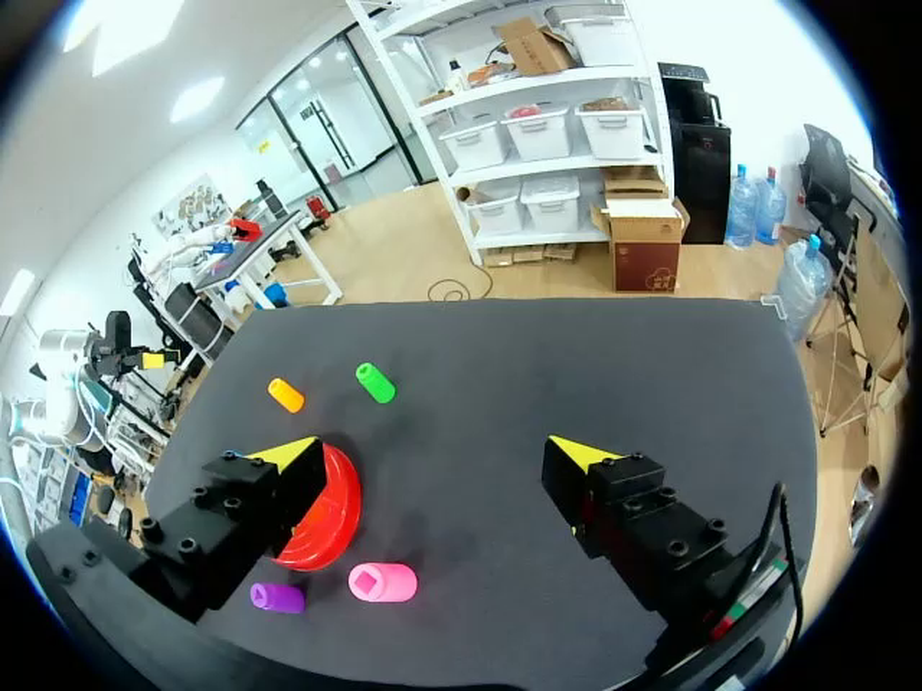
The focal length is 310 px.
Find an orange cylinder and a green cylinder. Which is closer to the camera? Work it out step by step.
Orange cylinder: pixel (283, 392), depth ≈ 41.0 cm
Green cylinder: pixel (369, 375), depth ≈ 34.7 cm
Comparison: 34.7 < 41.0
Answer: green cylinder
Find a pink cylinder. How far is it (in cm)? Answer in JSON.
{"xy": [372, 582], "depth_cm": 18.4}
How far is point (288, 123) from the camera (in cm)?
327.8
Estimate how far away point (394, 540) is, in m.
0.248
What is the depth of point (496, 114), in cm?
142.3
